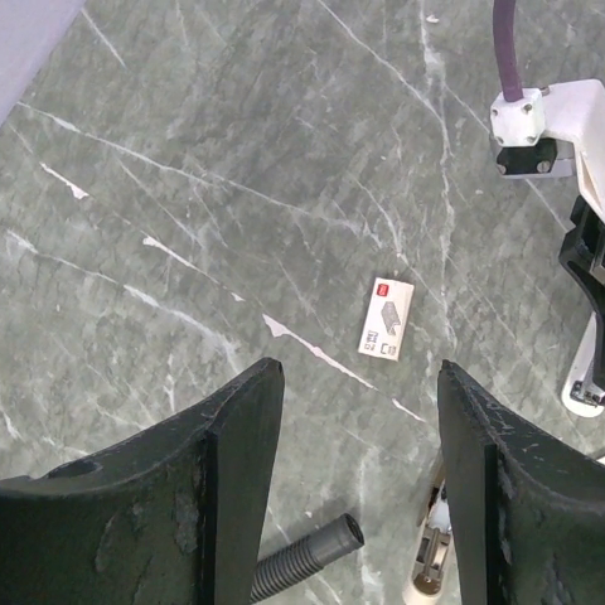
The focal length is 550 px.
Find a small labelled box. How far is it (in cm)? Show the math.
Position in the image: (391, 295)
Opposite edges: (377, 357), (395, 281)
Size in the image = √((395 - 377)² + (357 - 281)²) = 78 px
Actual size ≈ 5.4 cm
Depth = focal length · actual size / size in the image = 550 · 5.4 / 78 = 38.1 cm
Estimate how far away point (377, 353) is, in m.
0.374
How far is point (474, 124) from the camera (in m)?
0.404
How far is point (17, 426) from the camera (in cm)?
41.5
